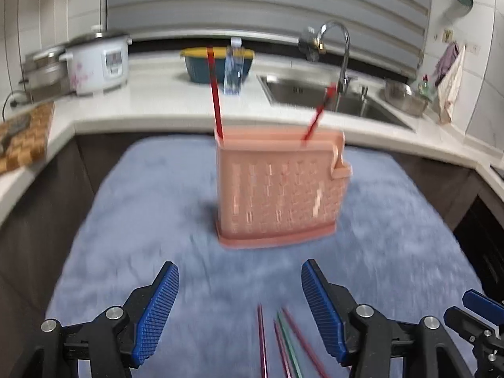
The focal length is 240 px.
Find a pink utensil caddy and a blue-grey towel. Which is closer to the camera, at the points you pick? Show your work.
Pink utensil caddy: pixel (279, 188), depth ≈ 29.3 cm
Blue-grey towel: pixel (143, 243), depth ≈ 32.9 cm
Compare the depths: 29.3 < 32.9
Answer: pink utensil caddy
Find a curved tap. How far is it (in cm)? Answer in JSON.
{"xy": [345, 51], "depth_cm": 83.8}
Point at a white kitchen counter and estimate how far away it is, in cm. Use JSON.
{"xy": [158, 100], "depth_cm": 65.0}
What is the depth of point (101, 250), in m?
0.311
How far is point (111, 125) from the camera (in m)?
0.564
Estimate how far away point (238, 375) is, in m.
0.203
